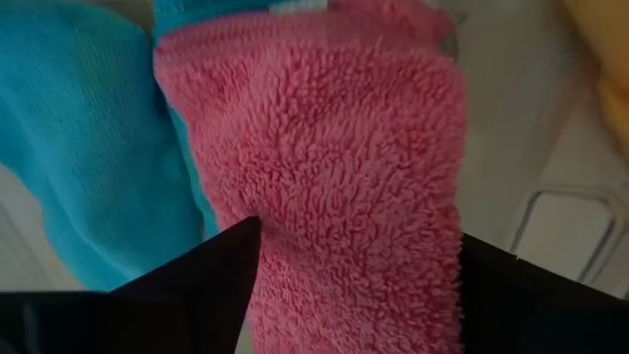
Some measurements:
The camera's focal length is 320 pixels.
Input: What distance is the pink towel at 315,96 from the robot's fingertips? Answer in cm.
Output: about 5.0 cm
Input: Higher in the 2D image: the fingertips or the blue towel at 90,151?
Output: the blue towel at 90,151
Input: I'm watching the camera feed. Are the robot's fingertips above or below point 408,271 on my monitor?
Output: above
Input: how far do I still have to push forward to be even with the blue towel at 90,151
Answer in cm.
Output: about 2.6 cm
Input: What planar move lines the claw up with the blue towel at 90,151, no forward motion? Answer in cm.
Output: 10.1 cm to the left, 2.3 cm up
